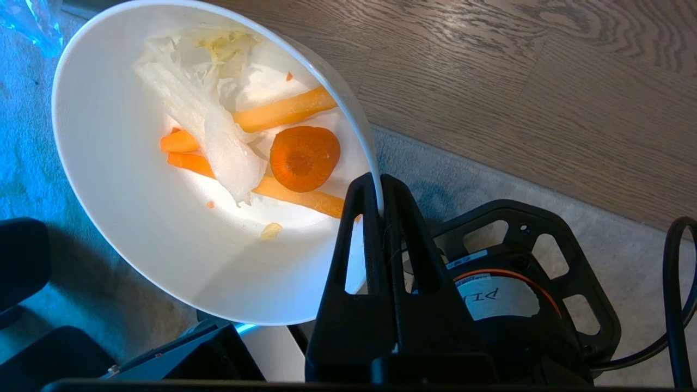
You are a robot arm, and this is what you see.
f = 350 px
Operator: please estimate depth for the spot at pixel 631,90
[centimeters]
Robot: 64.1 cm
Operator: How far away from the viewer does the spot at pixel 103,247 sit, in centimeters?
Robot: 99.7 cm
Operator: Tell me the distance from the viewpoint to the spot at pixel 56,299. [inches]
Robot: 43.6 in
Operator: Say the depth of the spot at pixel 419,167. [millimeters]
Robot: 760 mm
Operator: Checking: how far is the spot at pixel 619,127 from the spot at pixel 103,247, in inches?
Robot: 51.3 in
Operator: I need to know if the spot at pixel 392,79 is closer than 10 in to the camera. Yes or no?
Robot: No
